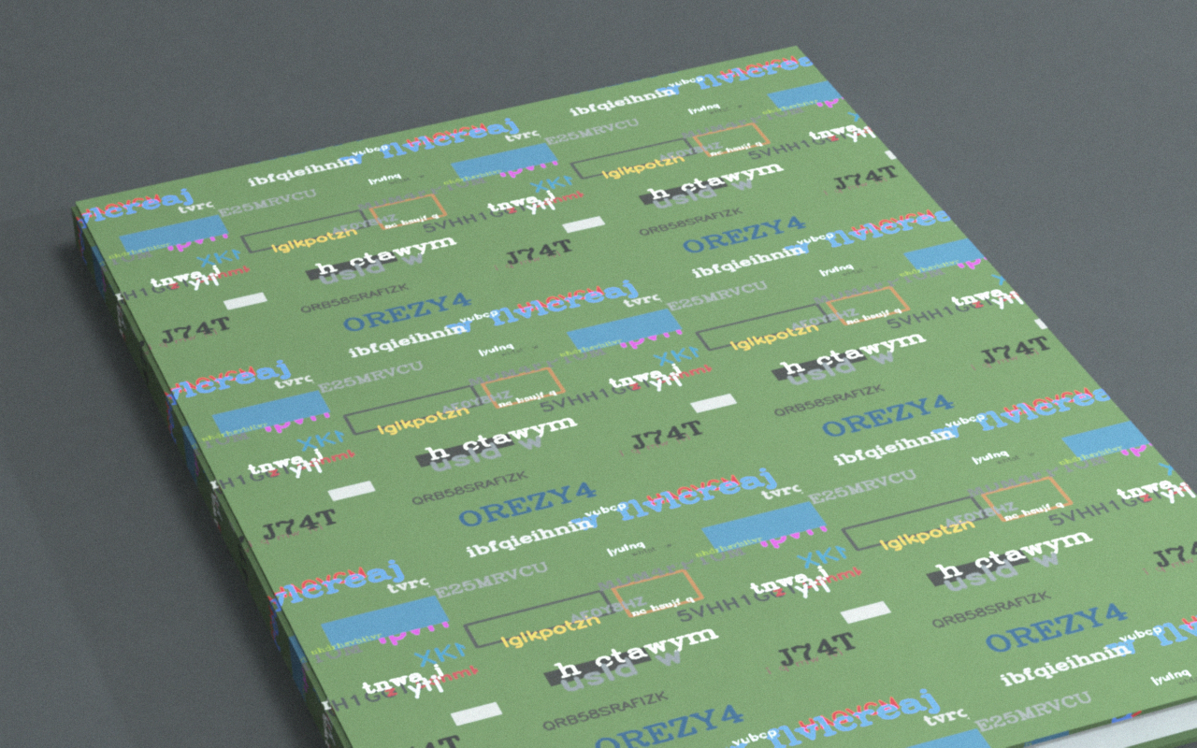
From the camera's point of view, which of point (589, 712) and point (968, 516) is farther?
point (968, 516)

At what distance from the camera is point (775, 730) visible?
61.4 cm

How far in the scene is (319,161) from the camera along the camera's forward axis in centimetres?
77.4

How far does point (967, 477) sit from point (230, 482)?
0.130 meters

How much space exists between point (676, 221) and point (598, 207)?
17 mm

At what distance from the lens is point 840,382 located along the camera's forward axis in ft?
2.290

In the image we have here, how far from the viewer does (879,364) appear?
2.305ft

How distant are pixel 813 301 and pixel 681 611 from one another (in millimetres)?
99

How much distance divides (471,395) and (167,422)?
5.8 centimetres

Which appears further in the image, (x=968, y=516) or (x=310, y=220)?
(x=310, y=220)

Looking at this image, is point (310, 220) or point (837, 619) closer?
point (837, 619)

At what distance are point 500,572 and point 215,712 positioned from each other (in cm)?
5.4

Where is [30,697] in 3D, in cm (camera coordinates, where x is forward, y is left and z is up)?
(64.6, 9.6, -5.4)

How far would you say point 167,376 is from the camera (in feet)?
2.327

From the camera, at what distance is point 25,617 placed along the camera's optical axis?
0.665 meters

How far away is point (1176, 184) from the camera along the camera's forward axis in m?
0.771

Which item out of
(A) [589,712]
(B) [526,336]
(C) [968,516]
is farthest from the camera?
(B) [526,336]

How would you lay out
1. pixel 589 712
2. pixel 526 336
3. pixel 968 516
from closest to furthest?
pixel 589 712 → pixel 968 516 → pixel 526 336

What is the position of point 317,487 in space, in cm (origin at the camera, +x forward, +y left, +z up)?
(67.7, 5.0, -2.0)

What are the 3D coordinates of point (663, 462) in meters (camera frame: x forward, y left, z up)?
(0.679, -0.012, -0.016)

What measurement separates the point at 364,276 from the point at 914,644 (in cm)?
15.6

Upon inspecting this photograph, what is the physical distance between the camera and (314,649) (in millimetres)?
638

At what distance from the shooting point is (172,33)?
843 millimetres
